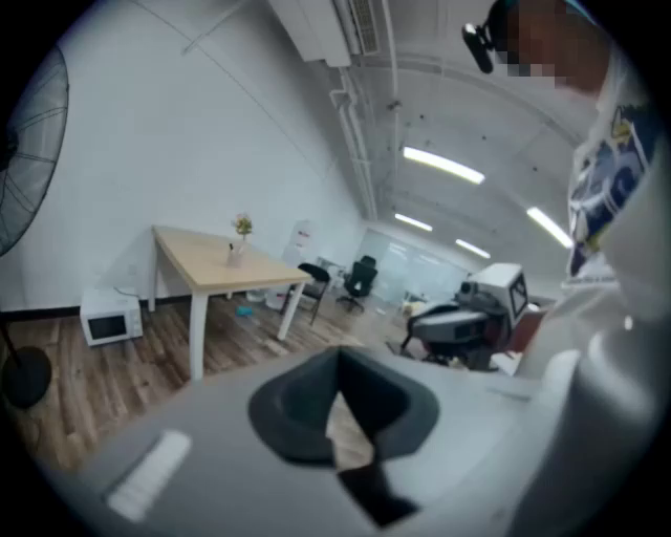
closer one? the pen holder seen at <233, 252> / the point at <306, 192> The pen holder seen at <233, 252>
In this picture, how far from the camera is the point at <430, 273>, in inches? 195.0 in
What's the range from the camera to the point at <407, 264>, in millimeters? 5166 mm
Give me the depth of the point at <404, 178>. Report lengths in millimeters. 3758 mm
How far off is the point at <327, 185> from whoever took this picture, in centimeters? 274.4 cm
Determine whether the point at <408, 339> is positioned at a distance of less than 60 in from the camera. No
